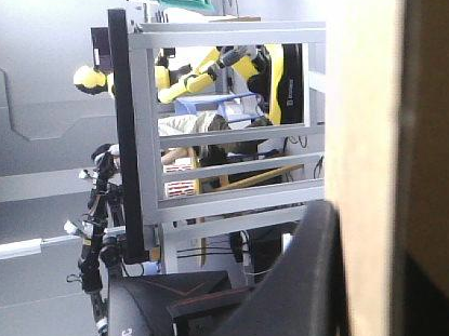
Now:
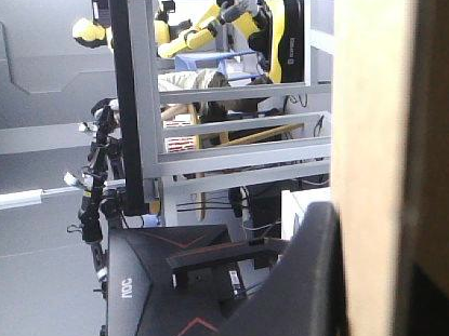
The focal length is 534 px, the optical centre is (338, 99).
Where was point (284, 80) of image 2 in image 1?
[283, 121]
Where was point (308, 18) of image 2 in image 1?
[306, 61]
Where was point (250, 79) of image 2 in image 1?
[250, 121]
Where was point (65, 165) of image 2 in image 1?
[65, 213]
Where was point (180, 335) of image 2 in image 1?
out of view
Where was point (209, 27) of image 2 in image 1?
[209, 71]
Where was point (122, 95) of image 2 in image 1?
[123, 140]
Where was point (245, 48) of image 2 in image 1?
[244, 90]
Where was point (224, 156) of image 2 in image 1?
[225, 200]
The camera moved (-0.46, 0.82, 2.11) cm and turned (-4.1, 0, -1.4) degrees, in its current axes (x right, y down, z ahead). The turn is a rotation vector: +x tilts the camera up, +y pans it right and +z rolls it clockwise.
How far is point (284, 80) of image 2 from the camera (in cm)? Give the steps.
In image 1: (283, 121)
Lens distortion: small
Without the rotation = (283, 121) rotated by (4.1, 0, 1.4) degrees = (283, 81)
Shift in x = 283 − 284 = -1 px, too small to triangulate
Depth by eye ≈ 343.4 cm
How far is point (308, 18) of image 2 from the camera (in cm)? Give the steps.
In image 1: (306, 61)
Lens distortion: small
Without the rotation = (306, 61) rotated by (4.1, 0, 1.4) degrees = (307, 22)
Shift in y = 22 − 18 = 4 px, too small to triangulate
Depth by eye ≈ 300.3 cm
